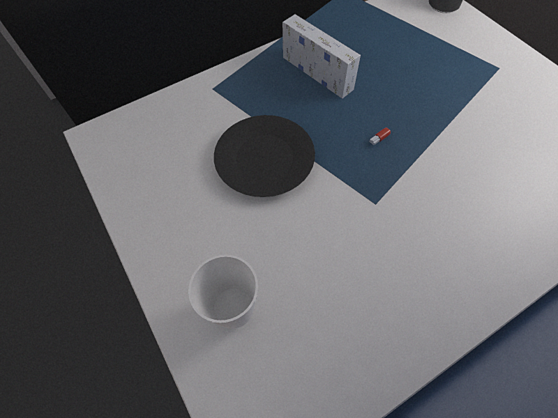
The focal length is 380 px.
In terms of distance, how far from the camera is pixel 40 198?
1.752m

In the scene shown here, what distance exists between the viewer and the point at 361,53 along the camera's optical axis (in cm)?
83.7

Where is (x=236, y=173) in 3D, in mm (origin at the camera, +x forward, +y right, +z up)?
(683, -76, 64)

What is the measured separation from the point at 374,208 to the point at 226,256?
0.280 metres

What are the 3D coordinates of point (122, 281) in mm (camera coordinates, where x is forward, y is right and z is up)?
(1551, -633, -295)

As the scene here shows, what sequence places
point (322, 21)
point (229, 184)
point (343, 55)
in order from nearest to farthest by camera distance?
point (229, 184) → point (343, 55) → point (322, 21)

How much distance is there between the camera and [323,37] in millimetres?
735

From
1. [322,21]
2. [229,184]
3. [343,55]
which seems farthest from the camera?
[322,21]

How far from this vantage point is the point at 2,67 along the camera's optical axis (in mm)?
2176

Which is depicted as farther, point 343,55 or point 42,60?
point 42,60

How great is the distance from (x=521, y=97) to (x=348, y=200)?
1.424ft

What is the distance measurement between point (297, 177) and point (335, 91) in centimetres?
22.6

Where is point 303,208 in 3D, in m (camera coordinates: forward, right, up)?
(0.656, 0.041, 0.001)

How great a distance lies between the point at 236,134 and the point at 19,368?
131.9cm

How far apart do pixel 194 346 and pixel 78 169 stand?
5.144 feet

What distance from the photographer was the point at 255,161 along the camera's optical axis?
2.297 feet

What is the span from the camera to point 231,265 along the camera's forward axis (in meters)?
0.528

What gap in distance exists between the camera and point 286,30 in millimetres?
768

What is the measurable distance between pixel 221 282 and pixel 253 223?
0.405 ft

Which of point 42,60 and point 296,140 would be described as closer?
point 296,140

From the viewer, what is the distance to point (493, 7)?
2338 millimetres

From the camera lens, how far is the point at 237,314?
56.8 cm
